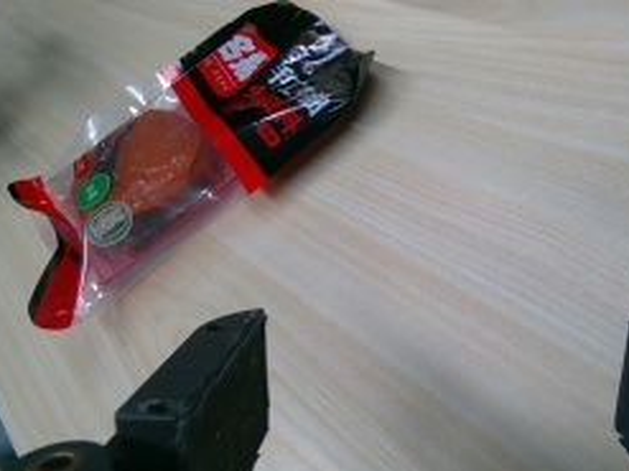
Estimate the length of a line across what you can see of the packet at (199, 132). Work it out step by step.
Actual size ~ 13.8 cm
Edges: (56, 243), (331, 32)
Size in pixels = sqrt((331 - 56)**2 + (243 - 32)**2) = 347 px
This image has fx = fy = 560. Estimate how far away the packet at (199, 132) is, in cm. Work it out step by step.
Depth = focal length * actual size / size in pixels = 560 * 13.8 / 347 = 22.3 cm
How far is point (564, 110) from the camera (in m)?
0.17
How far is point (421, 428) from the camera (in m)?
0.14
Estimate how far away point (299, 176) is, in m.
0.20
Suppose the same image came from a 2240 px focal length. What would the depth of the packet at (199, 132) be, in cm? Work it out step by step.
Depth = focal length * actual size / size in pixels = 2240 * 13.8 / 347 = 89.1 cm
